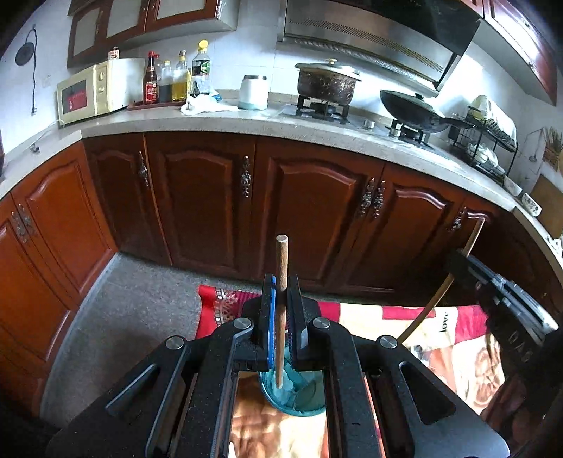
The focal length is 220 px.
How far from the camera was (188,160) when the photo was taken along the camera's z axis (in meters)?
0.650

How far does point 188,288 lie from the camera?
3.299ft

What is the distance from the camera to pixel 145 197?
750 mm

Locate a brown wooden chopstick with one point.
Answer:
[281, 267]

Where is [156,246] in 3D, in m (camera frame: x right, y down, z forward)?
(-0.592, 0.076, 0.935)

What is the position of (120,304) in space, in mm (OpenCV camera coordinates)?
(-805, 376, 846)

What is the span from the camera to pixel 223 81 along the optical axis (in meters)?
0.928

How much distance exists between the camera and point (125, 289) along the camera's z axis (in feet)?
3.008

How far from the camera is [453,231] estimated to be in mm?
700

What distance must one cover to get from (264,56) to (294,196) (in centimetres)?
78.4

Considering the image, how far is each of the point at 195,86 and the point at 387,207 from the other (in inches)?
33.54

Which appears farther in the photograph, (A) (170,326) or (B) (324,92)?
(A) (170,326)

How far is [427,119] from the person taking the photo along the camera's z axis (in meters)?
0.594

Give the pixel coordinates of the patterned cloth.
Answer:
(454, 338)

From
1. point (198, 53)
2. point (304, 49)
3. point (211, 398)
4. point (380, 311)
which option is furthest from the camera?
point (304, 49)

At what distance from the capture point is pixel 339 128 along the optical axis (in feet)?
1.904

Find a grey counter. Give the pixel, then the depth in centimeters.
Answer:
(246,121), 54.4 centimeters

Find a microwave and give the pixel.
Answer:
(92, 90)

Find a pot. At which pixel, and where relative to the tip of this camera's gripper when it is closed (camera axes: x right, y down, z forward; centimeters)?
(327, 81), offset (16.2, -53.2, 46.0)

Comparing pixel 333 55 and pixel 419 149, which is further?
pixel 333 55

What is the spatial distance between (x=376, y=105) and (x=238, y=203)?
890 mm

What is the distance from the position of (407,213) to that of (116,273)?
145.6cm

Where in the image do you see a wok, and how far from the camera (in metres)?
(411, 109), 0.605 metres
